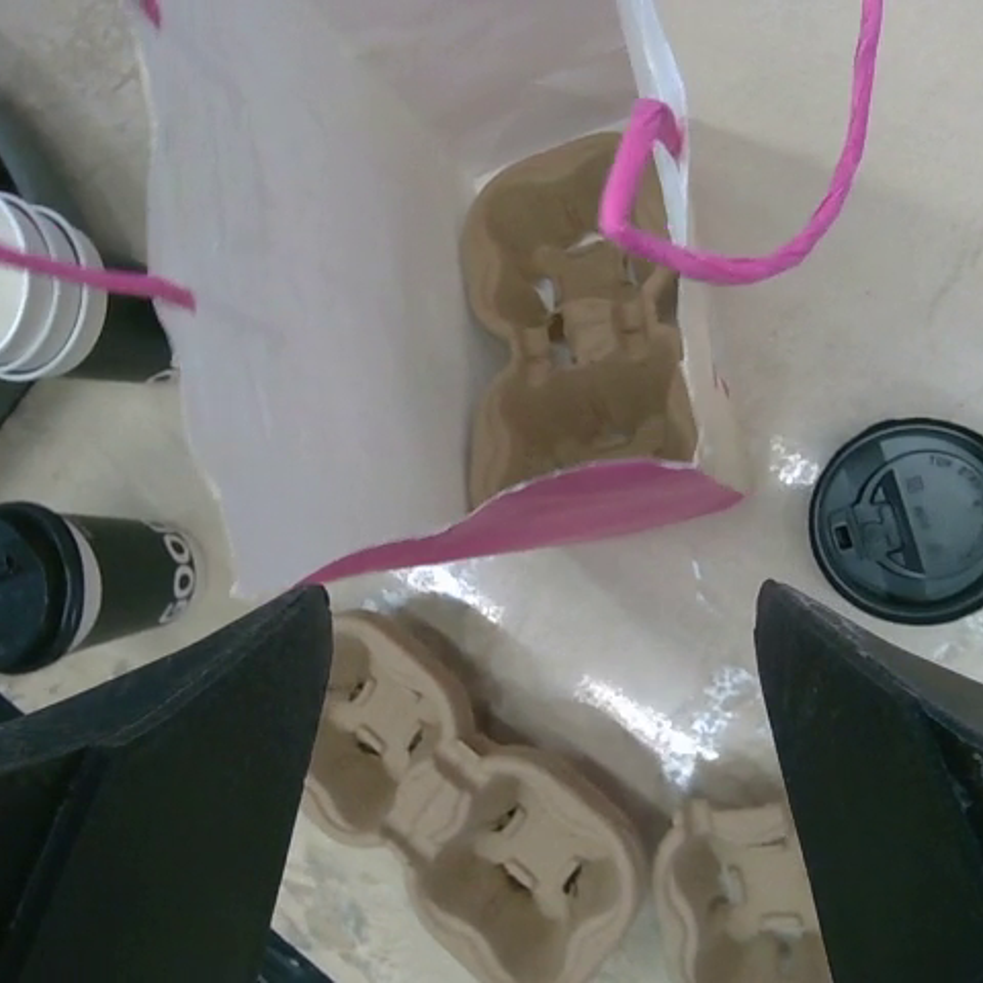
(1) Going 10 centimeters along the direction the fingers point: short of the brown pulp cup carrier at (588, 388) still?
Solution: Yep
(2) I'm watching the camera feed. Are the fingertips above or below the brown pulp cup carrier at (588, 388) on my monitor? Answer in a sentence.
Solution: In the 2D image, the fingertips are below the brown pulp cup carrier at (588, 388).
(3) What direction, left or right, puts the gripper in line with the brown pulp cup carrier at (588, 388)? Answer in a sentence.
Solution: For alignment with the brown pulp cup carrier at (588, 388), the direction of travel is right.
